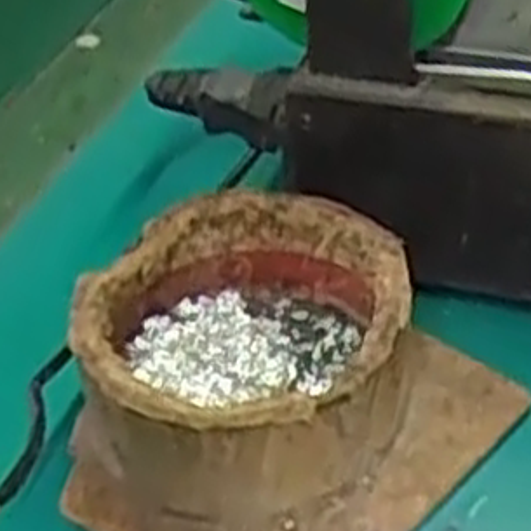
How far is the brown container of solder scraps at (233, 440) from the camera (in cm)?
33.0
